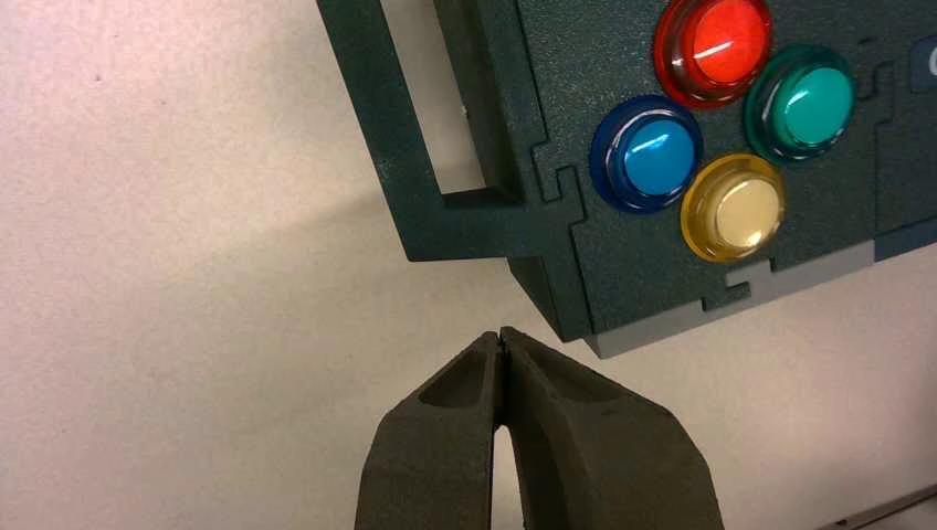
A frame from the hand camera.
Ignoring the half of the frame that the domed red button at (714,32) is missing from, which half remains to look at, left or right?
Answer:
right
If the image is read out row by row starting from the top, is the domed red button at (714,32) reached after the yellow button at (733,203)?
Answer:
no
